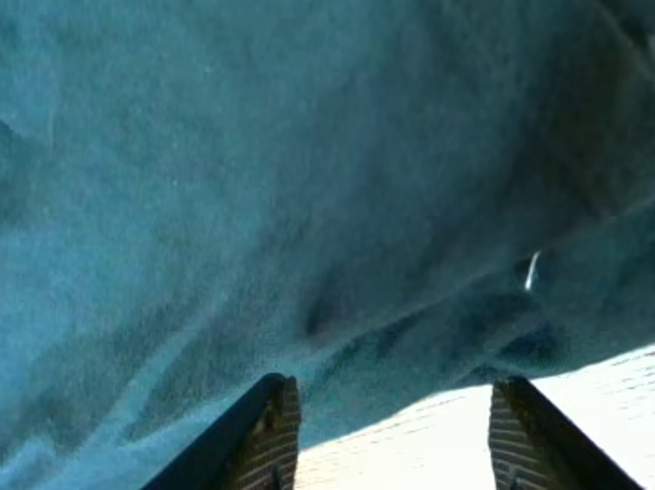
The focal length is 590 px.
So if I just push forward from here, do I pass within 30 mm of the dark cloth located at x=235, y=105? True or false?
Answer: false
Quick check: fingertips to the dark cloth, along the approach axis, how far?
Answer: around 54 mm
